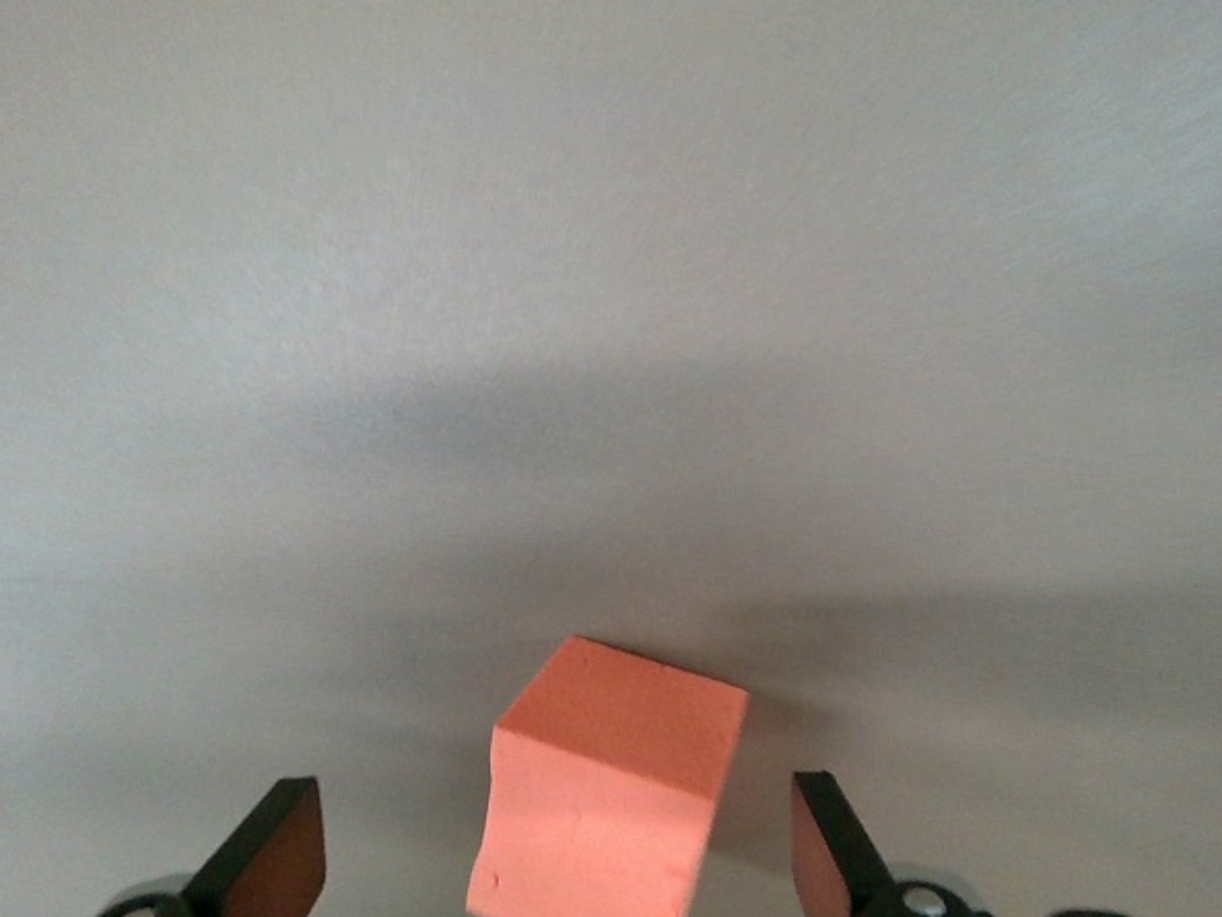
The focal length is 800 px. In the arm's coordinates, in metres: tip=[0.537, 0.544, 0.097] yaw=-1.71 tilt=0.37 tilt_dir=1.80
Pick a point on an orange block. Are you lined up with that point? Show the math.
Orange block: at (606, 825)
Spot straight below the gripper: (684, 603)
Error right in the picture ≈ -0.001 m
Error up in the picture ≈ -0.031 m
Picture right, in the arm's axes = (cos(yaw), sin(yaw)) = (cos(-1.71), sin(-1.71)) = (-0.139, -0.990)
Picture up, in the arm's axes = (-sin(yaw), cos(yaw)) = (0.990, -0.139)
Move = error right * picture right + error up * picture up = -0.001 * (-0.139, -0.990) + (-0.031) * (0.990, -0.139) = (-0.031, 0.005) m
Goal = tip + move = (0.537, 0.544) + (-0.031, 0.005) = (0.506, 0.549) m
Distance to move = sqrt((-0.031)^2 + 0.005^2) = 0.031 m
Lined up (within 0.02 m)? 0.031 >= 0.02, so no
